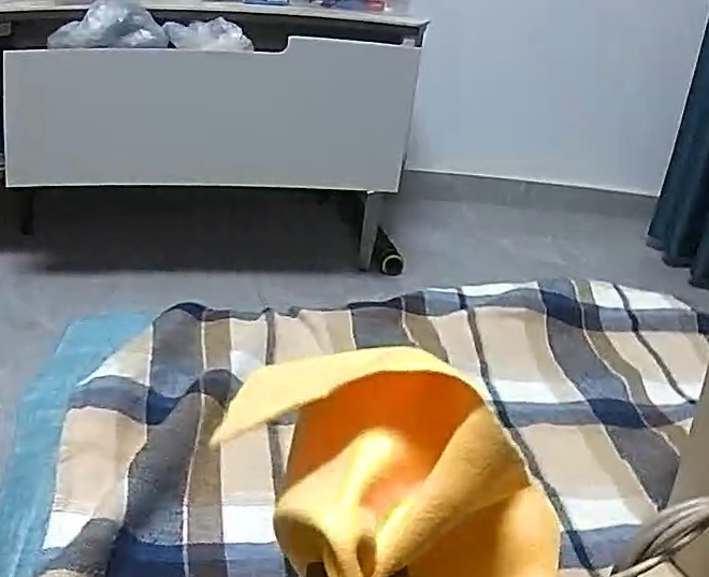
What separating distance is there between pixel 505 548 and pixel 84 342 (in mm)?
258

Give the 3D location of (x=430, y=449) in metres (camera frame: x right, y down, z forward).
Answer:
(0.014, 0.029, 0.144)

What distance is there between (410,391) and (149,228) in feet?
4.48

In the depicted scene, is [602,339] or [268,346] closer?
[268,346]

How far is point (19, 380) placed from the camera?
99.8 centimetres

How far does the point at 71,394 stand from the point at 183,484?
0.222 ft

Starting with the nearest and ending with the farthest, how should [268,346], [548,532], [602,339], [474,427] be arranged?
[474,427], [548,532], [268,346], [602,339]

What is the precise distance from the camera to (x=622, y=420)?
37.4 cm

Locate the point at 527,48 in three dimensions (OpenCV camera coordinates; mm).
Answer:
(369, -523, 1652)

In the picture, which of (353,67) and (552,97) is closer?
(353,67)

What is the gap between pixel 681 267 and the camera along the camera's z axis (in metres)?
1.68

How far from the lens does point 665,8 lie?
163.7cm

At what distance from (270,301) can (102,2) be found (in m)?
0.53

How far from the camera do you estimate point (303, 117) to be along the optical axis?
3.782 ft

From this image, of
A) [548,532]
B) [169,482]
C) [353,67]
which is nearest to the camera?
[548,532]

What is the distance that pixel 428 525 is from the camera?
133 mm

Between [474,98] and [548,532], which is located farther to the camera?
[474,98]

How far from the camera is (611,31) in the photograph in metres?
1.65

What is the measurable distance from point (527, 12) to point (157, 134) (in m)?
0.89

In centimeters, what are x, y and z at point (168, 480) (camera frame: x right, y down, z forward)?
(-6.8, 6.9, 28.0)

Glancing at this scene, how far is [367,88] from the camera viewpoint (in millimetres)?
1156

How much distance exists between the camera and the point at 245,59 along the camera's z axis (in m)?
1.09

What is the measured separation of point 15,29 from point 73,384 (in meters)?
0.96
